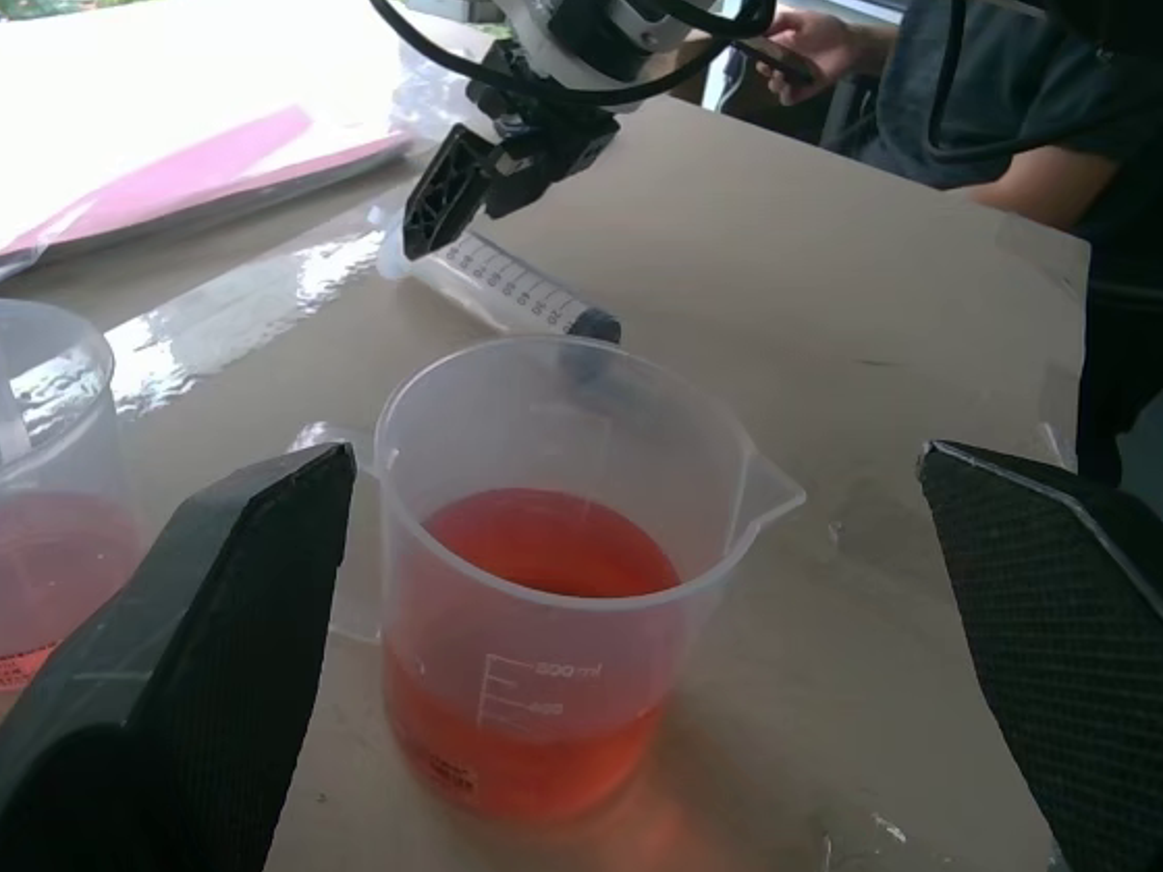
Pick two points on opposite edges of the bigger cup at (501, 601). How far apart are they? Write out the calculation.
True size ~ 12.6 cm
Edge pixels: (405, 757), (649, 364)
Apparent size = sqrt((649 - 405)**2 + (757 - 364)**2) = 463 px
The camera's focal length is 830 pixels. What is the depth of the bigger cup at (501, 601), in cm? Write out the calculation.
Depth = focal length * true size / apparent size = 830 * 12.6 / 463 = 22.6 cm
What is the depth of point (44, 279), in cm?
38.3
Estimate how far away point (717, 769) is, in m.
0.24
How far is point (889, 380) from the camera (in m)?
0.41
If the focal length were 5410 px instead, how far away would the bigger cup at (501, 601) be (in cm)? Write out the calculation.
Depth = focal length * true size / apparent size = 5410 * 12.6 / 463 = 147.2 cm
